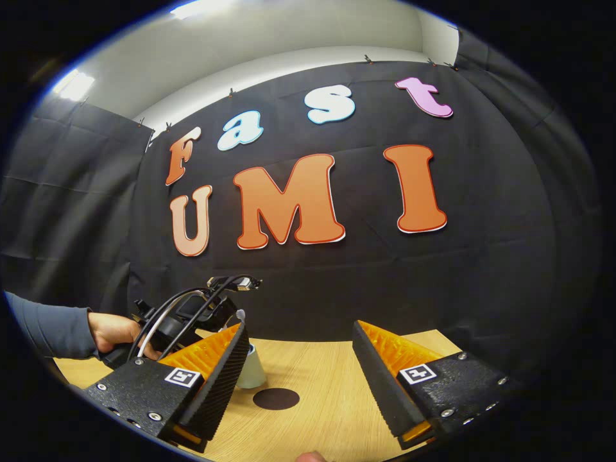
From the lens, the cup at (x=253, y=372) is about 307 millimetres away.
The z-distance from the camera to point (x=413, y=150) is 506 millimetres.
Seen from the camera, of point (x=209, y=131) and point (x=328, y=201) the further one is point (x=209, y=131).
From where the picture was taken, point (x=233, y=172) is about 692 millimetres away.
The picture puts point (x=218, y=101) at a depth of 835 millimetres.
